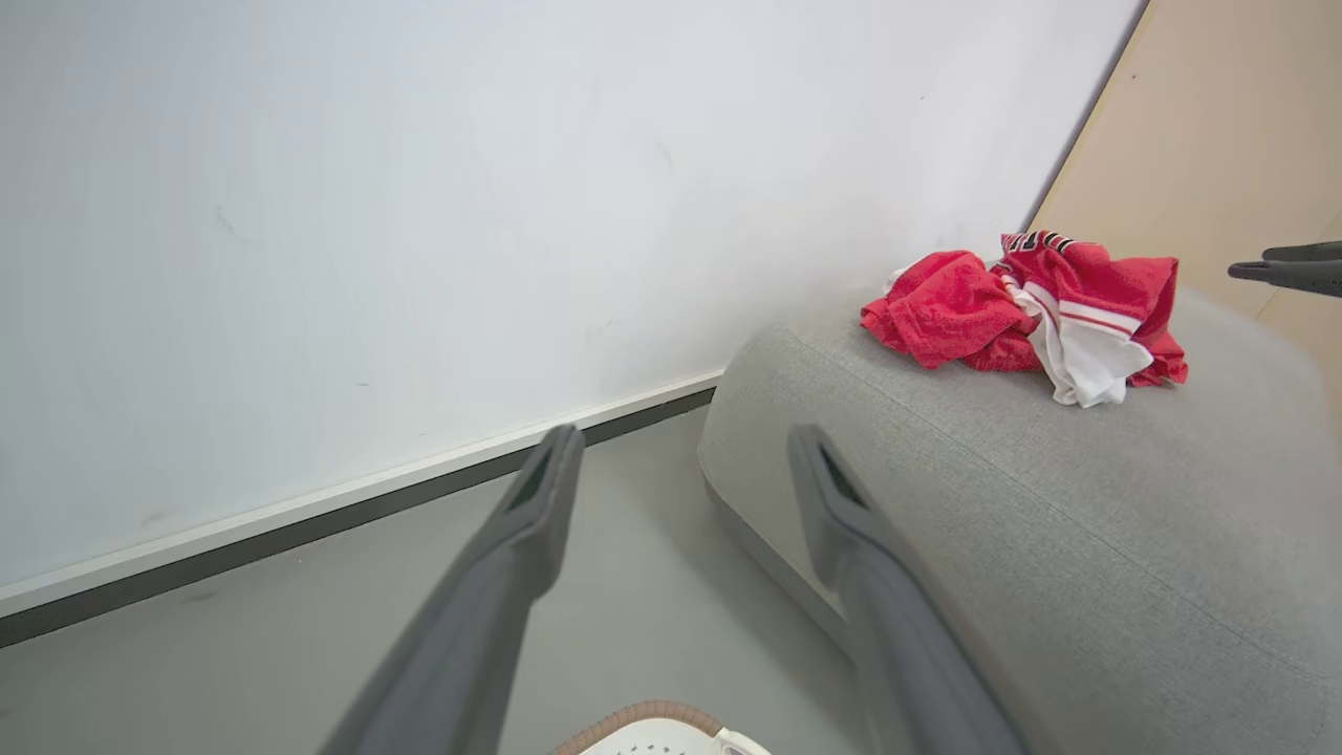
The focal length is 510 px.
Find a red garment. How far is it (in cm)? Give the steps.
Pixel: (948, 316)
Opposite edges: (1022, 369), (1034, 232)
Span in the image = √((1034 − 1022)² + (369 − 232)²) = 138 px
True span ≈ 12.7 cm
Depth = focal length × true span / span in the image = 510 × 12.7 / 138 = 46.9 cm
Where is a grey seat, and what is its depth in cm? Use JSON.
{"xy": [1120, 527], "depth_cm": 36.1}
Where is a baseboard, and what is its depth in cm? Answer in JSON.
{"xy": [468, 465], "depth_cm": 64.8}
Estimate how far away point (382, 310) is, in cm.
48.8
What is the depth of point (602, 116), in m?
0.519
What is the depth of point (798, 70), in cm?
64.3
